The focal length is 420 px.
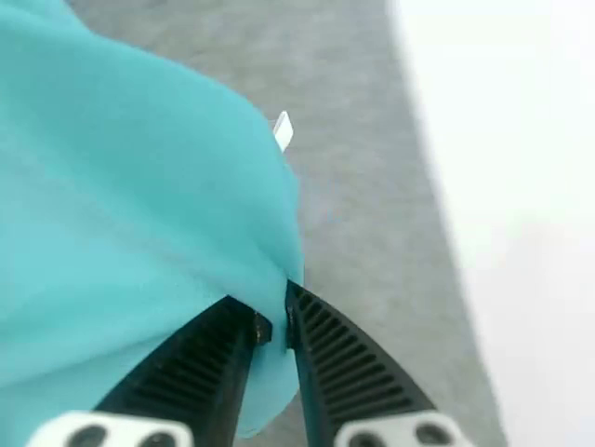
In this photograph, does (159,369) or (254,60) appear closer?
(159,369)

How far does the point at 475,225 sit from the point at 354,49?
192mm

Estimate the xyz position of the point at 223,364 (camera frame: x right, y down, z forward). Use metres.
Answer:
(-0.019, 0.032, 0.096)

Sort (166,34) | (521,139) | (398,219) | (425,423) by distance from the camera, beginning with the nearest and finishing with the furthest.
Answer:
(425,423), (166,34), (521,139), (398,219)

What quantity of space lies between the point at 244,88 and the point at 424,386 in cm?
30.0

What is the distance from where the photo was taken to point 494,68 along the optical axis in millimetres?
330

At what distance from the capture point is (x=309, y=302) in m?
0.126

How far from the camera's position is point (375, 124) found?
372 mm

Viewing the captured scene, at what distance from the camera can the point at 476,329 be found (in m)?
0.424

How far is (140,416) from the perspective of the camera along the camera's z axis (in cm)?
7.8

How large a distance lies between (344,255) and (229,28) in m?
0.194

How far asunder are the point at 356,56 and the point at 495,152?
0.469ft

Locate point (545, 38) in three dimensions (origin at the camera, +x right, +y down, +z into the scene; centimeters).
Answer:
(16.7, -13.0, 29.5)

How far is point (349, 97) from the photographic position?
1.179ft

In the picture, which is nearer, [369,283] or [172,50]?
[172,50]

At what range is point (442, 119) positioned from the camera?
38.1 cm

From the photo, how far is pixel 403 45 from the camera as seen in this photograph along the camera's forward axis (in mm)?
390

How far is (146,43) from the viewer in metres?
0.276

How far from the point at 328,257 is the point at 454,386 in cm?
18.8

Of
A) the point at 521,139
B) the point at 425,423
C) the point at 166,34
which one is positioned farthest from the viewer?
the point at 521,139

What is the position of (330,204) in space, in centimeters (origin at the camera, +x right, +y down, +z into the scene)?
(1.9, -1.6, 34.4)

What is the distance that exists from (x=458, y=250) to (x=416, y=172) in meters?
0.088

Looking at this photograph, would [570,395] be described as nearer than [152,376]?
No
